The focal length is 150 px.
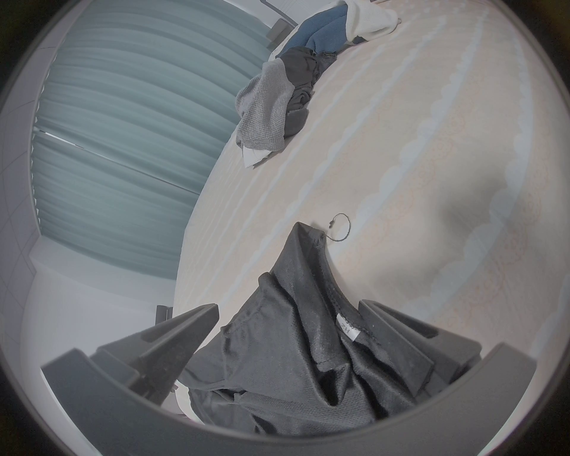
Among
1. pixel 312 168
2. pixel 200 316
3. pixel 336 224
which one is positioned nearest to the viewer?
pixel 200 316

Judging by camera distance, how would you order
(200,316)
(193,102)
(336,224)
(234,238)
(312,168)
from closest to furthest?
(200,316) < (336,224) < (312,168) < (234,238) < (193,102)

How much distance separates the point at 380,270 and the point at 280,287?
0.087 meters

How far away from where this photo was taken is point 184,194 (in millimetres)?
1402

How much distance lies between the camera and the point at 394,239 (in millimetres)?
91

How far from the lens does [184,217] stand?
154.7 cm

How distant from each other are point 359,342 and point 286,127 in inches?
11.23

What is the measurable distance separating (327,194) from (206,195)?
839 mm

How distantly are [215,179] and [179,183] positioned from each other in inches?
35.12

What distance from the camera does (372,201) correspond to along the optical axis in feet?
0.364

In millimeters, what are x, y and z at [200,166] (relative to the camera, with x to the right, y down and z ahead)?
(-800, -593, 1297)

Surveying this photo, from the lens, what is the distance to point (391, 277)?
8.6 centimetres

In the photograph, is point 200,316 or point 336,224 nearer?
point 200,316

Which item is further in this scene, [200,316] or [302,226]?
[302,226]

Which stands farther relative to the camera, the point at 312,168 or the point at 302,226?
the point at 312,168

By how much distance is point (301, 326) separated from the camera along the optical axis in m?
0.106

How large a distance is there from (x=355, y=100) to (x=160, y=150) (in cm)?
160.0

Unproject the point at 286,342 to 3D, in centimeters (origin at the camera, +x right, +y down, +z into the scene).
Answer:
(0.1, 9.7, 11.2)

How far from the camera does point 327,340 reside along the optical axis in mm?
88

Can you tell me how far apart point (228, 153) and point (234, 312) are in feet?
2.468

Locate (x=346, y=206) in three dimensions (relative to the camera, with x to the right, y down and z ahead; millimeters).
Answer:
(54, -19, 128)

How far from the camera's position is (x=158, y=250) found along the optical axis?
1.641 meters

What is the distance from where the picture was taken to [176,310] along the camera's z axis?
27.50 inches
